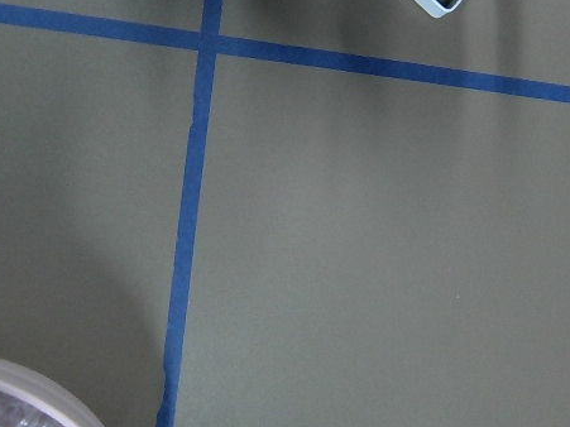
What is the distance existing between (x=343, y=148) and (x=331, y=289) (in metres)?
0.08

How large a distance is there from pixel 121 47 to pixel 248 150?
0.290ft

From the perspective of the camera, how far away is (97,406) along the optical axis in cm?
32.2

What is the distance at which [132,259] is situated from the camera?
31.9 centimetres

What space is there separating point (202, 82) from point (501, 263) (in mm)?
208

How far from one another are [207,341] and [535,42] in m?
0.26

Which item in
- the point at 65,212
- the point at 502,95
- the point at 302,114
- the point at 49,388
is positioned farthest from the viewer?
the point at 502,95

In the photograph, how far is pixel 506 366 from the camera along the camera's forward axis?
1.213 feet

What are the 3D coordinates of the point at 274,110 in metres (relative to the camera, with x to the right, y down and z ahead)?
(-0.006, -0.058, 0.327)

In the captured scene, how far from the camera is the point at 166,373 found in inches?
12.94

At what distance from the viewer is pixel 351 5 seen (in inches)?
13.01

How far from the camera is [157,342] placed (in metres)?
0.33

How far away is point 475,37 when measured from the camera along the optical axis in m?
0.35

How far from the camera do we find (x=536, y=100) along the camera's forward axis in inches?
14.09

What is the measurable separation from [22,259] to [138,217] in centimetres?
6.5

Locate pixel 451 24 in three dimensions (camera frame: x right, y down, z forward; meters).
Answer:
(0.097, -0.110, 0.343)

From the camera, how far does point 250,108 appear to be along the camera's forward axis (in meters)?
0.33

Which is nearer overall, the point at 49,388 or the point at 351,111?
the point at 49,388

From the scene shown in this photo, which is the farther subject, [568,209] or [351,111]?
[568,209]

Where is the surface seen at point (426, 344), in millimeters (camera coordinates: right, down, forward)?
(84, 78, 358)

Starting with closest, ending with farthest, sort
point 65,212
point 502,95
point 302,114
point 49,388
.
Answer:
point 49,388
point 65,212
point 302,114
point 502,95

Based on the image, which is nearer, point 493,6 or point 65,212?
point 65,212

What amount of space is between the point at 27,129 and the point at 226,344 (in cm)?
16.1
